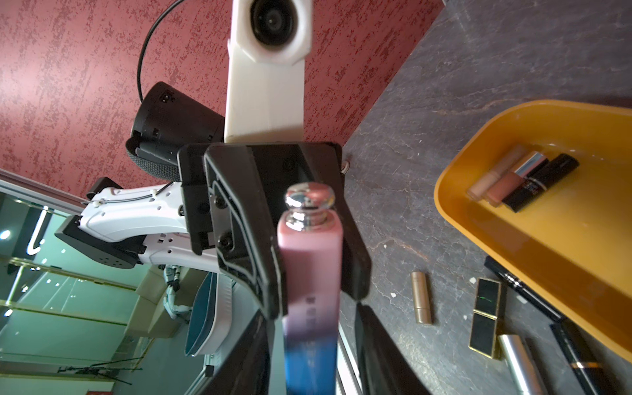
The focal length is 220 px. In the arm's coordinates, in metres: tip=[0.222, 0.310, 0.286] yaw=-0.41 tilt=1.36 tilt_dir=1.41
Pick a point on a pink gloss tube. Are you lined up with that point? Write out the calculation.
Pink gloss tube: pixel (310, 226)
Where the gripper would land if lowered straight down: (312, 319)
Offset right in the image ≈ 0.035 m
Offset up in the image ≈ 0.011 m
Image right, in the arm's axes = (cos(yaw), sin(yaw)) = (cos(-0.41), sin(-0.41)) = (0.917, -0.399)
Image up, in the arm's axes = (-sin(yaw), cos(yaw)) = (0.399, 0.917)
Move = offset right · image right + offset up · image up = 0.035 · (0.917, -0.399) + 0.011 · (0.399, 0.917) = (0.036, -0.004) m
New position = tip + move = (0.222, 0.310) + (0.036, -0.004) = (0.258, 0.306) m
Distance to move = √(0.036² + (-0.004)²) = 0.036 m
Lined up (within 0.02 m)? 0.036 ≥ 0.02, so no
